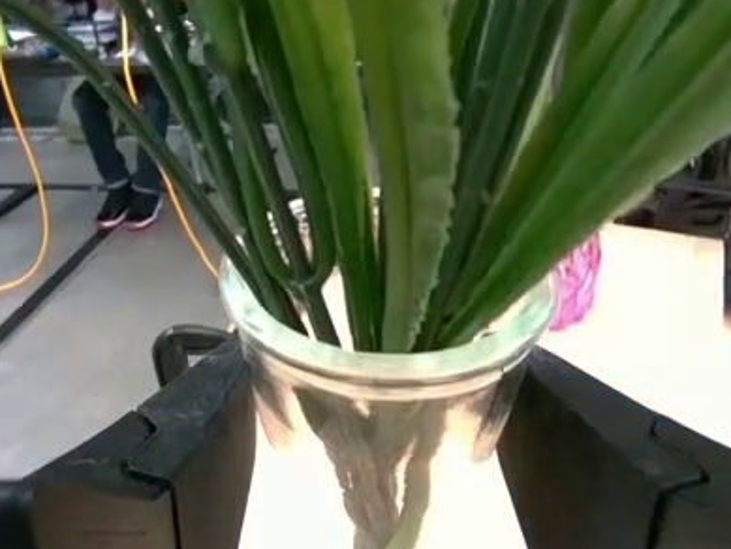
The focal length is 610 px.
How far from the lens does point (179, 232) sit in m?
2.347

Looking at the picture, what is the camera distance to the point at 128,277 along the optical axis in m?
2.098

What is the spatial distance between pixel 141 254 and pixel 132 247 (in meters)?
0.073

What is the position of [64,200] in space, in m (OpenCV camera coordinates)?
(-1.359, -0.335, 2.606)

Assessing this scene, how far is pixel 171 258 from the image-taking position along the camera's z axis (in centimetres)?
218.8

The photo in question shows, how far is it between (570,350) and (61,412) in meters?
1.598

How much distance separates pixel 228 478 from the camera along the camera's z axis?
3.15 inches

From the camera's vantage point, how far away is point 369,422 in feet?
0.256

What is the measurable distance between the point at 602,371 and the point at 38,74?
1828 mm

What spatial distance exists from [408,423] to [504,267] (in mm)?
24

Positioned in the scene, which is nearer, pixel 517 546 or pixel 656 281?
pixel 517 546

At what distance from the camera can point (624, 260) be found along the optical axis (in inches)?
13.62

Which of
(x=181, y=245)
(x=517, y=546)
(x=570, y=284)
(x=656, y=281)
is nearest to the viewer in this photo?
(x=517, y=546)

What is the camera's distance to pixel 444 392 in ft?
0.246

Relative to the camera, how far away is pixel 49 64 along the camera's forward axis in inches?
63.95

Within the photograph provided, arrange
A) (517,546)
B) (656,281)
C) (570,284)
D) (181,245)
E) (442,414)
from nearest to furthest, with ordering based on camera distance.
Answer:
(442,414)
(517,546)
(570,284)
(656,281)
(181,245)

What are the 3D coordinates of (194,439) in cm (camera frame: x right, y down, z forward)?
(-1.9, 1.9, 6.8)

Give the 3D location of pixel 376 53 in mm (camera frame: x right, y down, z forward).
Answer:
(1, -19, 52)

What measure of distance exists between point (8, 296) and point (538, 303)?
2.308 m

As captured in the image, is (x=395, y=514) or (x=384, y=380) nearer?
(x=384, y=380)

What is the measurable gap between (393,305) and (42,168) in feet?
10.691

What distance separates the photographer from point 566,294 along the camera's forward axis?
0.297 metres

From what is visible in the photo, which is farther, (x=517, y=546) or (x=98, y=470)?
(x=517, y=546)
